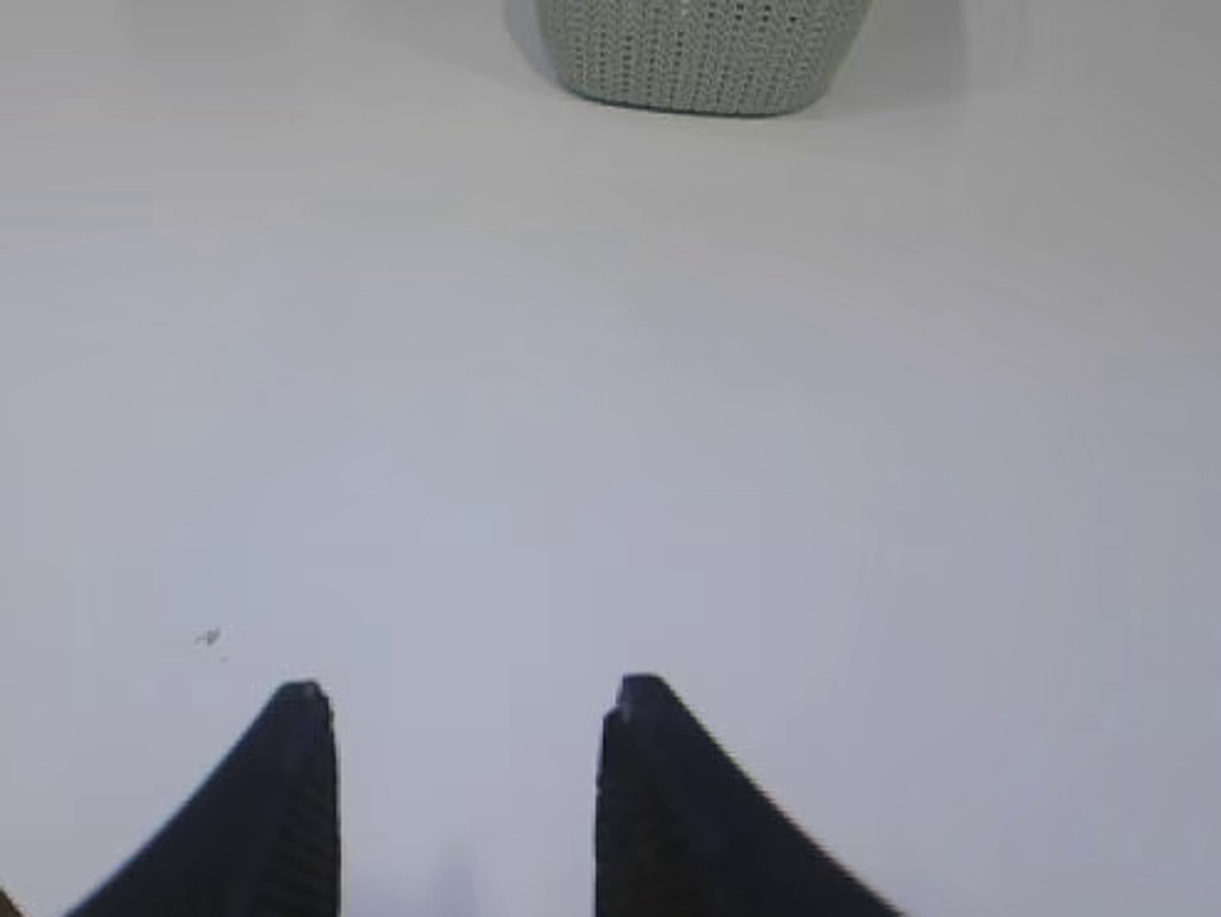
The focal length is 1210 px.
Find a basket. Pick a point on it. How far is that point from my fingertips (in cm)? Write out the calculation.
Where the fingertips would meet: pixel (463, 715), depth ~ 12.1 cm
Basket: pixel (715, 28), depth ~ 48.9 cm
Forward = object depth - fingertip depth = 48.9 - 12.1 = 36.8 cm
Right of the fingertips ~ 9.8 cm
Down from the fingertips ~ -19.9 cm
Straight-line distance = sqrt(forward**2 + right**2 + down**2) = sqrt(36.8**2 + 9.8**2 + (-19.9)**2) = 43.0 cm
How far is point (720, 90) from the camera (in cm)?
51.4
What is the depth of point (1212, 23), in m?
0.567
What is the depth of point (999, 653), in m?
0.366
